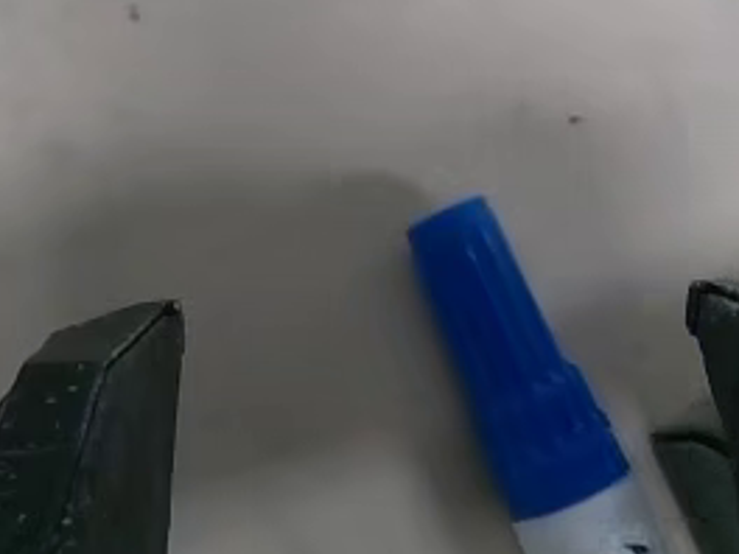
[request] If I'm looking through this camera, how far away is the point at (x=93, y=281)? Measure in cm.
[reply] 11.0 cm
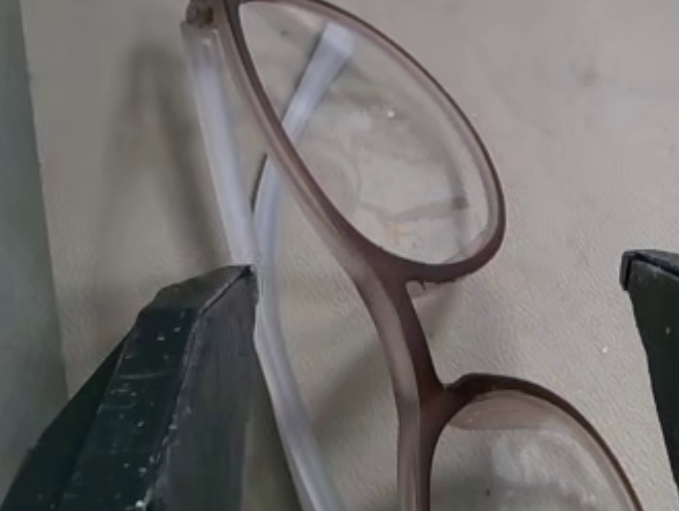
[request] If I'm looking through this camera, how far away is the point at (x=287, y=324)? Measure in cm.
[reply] 12.0 cm
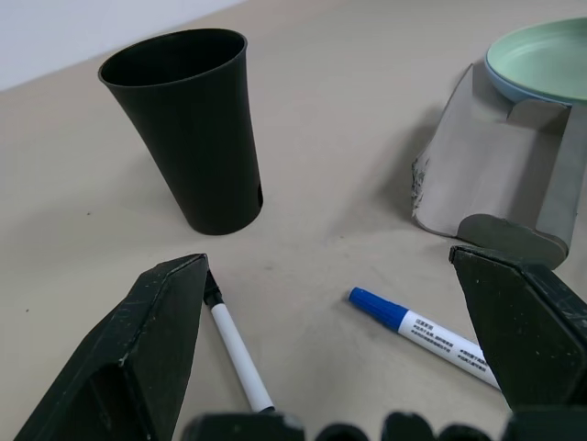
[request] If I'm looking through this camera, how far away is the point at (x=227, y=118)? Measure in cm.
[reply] 17.8 cm
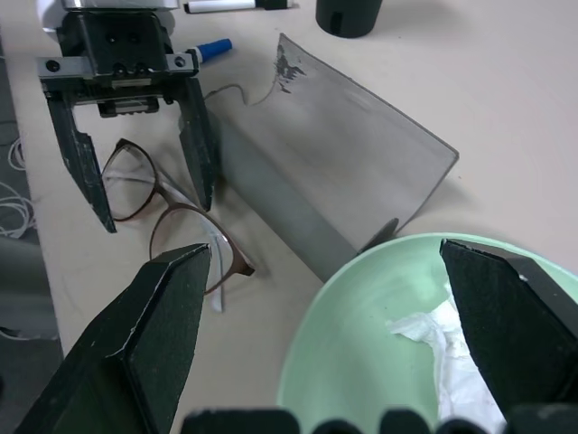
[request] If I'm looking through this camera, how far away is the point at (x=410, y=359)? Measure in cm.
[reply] 15.7 cm
